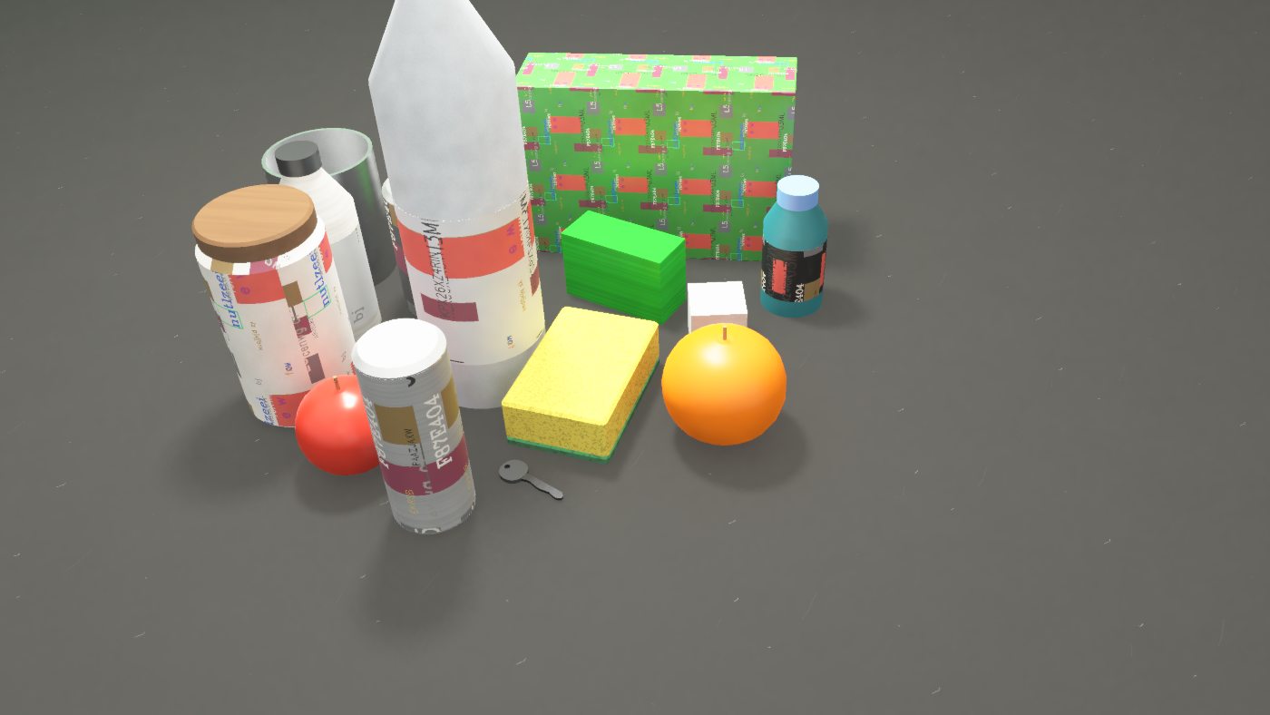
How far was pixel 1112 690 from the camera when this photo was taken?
55.8 cm

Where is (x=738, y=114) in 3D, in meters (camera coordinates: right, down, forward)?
(0.079, -0.184, 0.804)

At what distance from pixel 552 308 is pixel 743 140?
7.81 inches

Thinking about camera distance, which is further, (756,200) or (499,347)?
(756,200)

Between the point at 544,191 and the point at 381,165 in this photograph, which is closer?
the point at 544,191

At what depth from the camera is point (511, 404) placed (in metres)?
0.700

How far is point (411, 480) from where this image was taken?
2.062ft

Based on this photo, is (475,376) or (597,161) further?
(597,161)

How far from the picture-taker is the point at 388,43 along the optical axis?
613 millimetres

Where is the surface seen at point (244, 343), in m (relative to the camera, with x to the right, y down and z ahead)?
(-0.256, -0.009, 0.695)

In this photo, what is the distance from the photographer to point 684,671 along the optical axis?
0.578m

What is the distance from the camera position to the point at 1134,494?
66.5 centimetres

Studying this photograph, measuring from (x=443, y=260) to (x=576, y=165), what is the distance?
0.212 m

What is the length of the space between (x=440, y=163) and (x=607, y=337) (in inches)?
7.22

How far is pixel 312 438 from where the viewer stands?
0.671m

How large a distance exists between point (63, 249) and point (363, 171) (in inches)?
12.69

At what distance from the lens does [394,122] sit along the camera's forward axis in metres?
0.624
